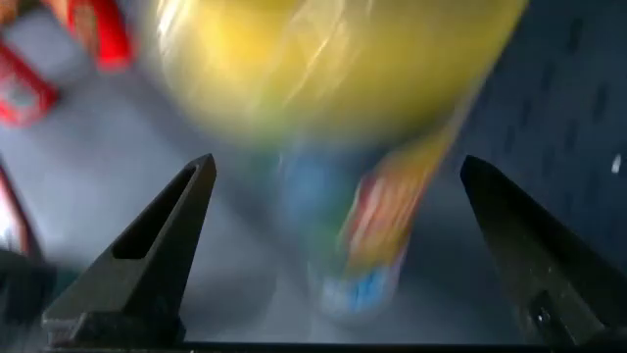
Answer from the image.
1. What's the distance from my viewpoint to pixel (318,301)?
9 in.
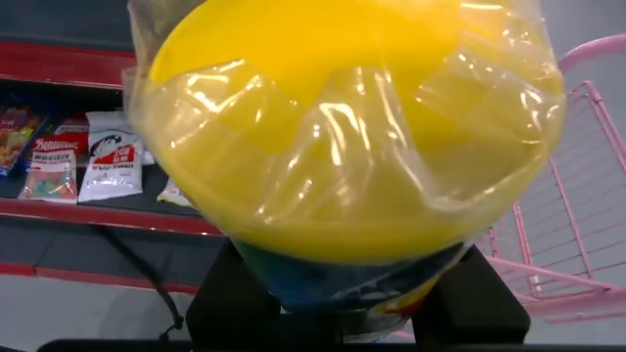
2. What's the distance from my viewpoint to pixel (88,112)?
30 in.
